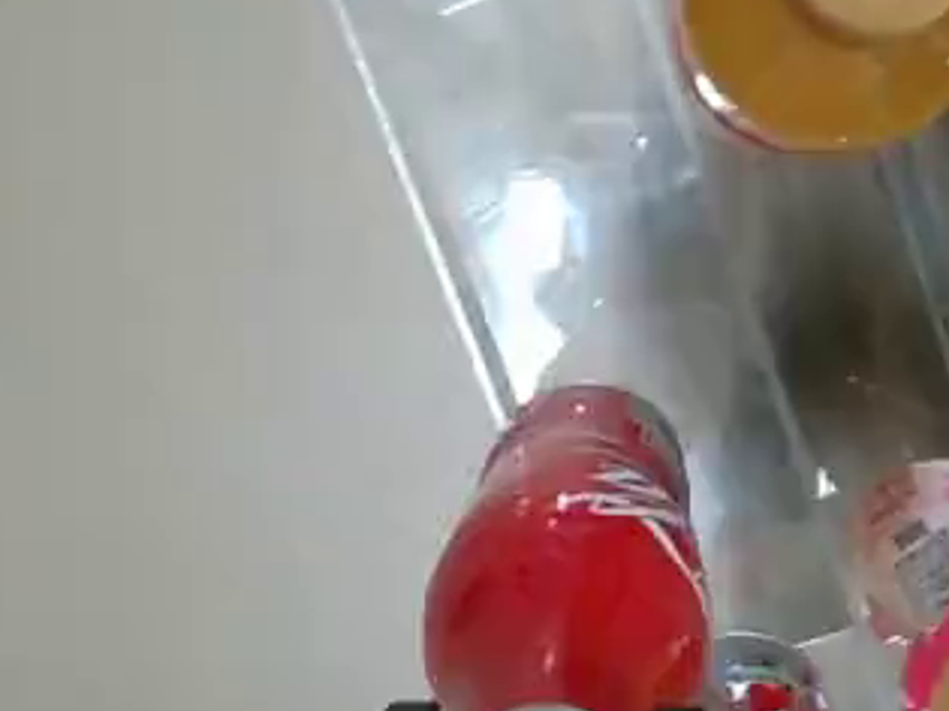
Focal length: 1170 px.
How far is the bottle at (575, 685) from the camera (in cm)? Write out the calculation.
Physical size ≈ 4.0 cm
Edges: (432, 685), (700, 685)
Apparent size = 700 − 432 = 268 px
Depth = focal length × physical size ÷ apparent size = 1170 × 4.0 ÷ 268 = 17.5 cm
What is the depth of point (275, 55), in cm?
47.8
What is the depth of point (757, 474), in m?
0.499
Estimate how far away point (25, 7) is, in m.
0.479
